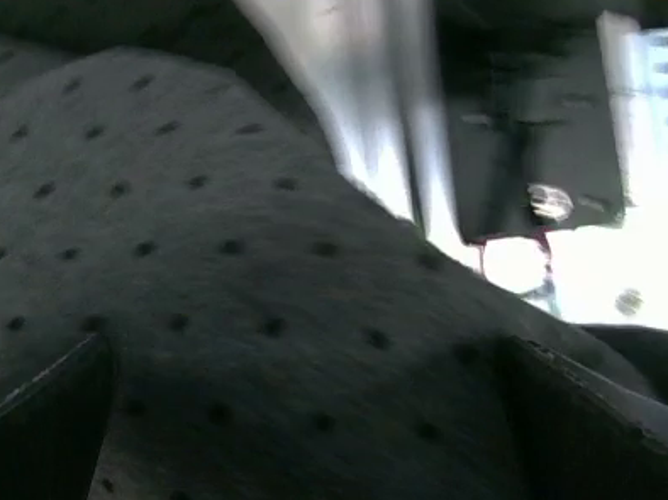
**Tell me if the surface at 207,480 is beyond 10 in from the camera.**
Nope

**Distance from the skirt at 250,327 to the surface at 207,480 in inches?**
About 1.3 in

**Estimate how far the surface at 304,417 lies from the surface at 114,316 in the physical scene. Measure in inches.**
About 2.0 in

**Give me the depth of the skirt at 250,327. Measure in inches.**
About 5.8 in

